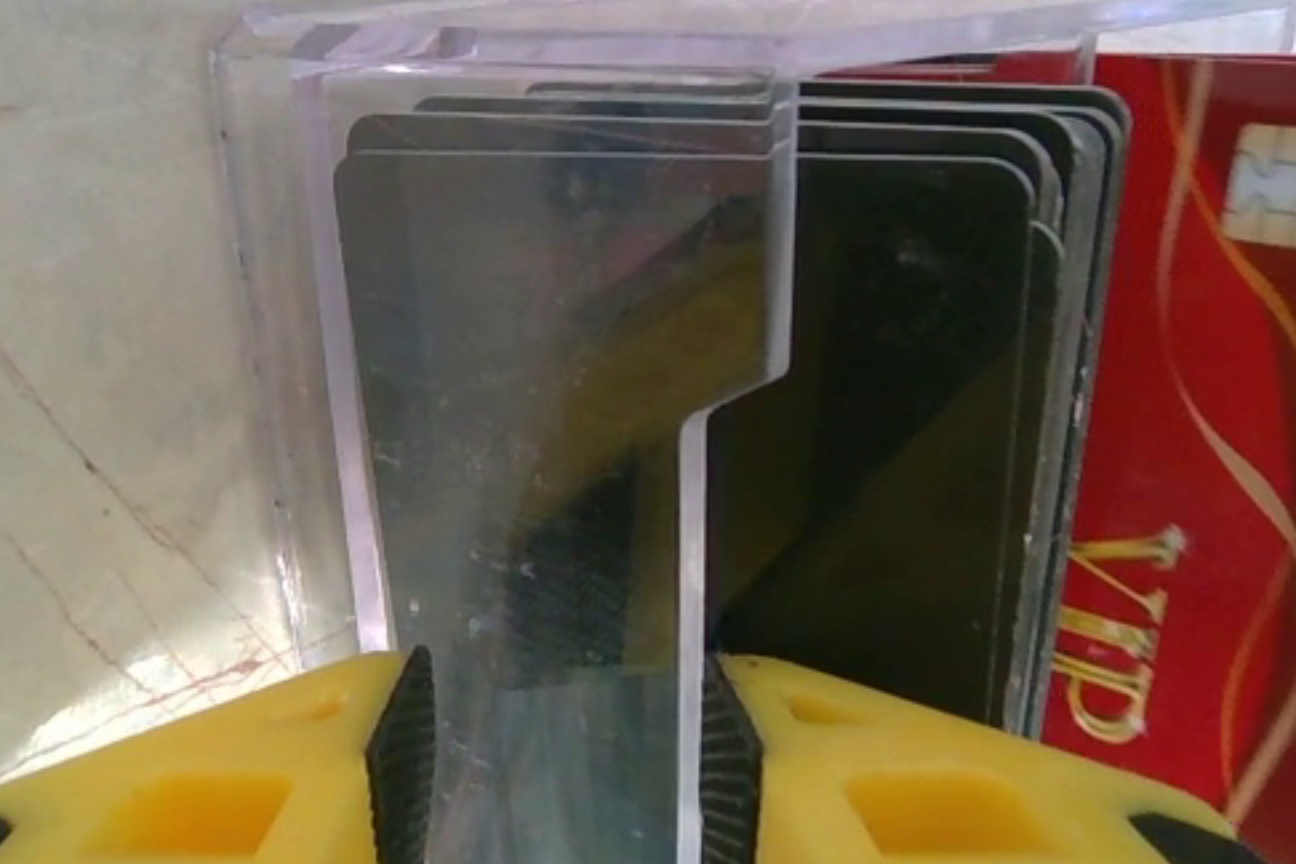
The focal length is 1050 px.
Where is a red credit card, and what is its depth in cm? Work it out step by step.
Location: (1249, 521)
Endpoints: (1234, 60), (1234, 817)
Apparent size = 817 - 60 = 757 px
Real size: about 7.8 cm
Depth = focal length * real size / apparent size = 1050 * 7.8 / 757 = 10.8 cm
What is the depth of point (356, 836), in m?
0.062
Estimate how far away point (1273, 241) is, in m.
0.099
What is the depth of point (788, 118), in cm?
7.5
